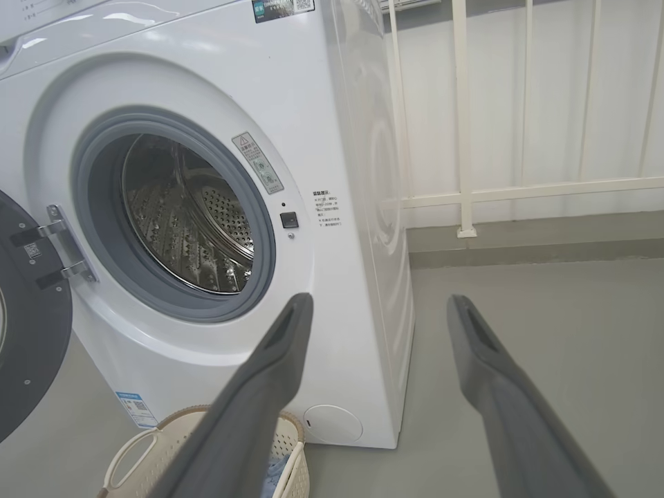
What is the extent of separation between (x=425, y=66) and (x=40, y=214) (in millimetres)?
1020

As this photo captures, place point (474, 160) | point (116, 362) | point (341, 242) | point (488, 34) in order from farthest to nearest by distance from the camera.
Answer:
point (474, 160) → point (488, 34) → point (116, 362) → point (341, 242)

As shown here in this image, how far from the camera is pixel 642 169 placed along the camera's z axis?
3.098ft

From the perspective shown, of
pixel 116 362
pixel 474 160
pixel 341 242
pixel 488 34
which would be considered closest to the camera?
pixel 341 242

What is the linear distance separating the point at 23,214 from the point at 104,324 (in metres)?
0.215

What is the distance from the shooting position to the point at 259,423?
2.61 inches

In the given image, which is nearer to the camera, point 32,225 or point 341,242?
point 341,242

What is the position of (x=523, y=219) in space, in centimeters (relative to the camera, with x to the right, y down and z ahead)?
(72.4, -11.0, 123.0)

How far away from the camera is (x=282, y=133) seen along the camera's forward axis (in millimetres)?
387

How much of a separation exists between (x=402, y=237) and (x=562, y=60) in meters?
0.767

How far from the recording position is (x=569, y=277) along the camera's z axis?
95.3 cm

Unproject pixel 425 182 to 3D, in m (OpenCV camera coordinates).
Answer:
(0.330, -0.237, 1.193)

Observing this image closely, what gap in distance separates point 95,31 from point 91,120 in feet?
0.376

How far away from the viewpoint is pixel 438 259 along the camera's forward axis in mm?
1149

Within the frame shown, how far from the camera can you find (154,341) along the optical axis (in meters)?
0.625

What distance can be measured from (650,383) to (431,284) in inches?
23.07

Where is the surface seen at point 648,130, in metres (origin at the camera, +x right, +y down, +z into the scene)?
(0.925, -0.350, 0.891)

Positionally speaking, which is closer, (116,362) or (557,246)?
(116,362)

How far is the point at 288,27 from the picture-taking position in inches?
13.40

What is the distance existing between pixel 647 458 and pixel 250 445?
0.717 metres

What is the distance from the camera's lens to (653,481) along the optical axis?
17.33 inches

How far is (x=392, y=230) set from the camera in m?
0.640

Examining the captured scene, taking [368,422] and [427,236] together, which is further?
[427,236]
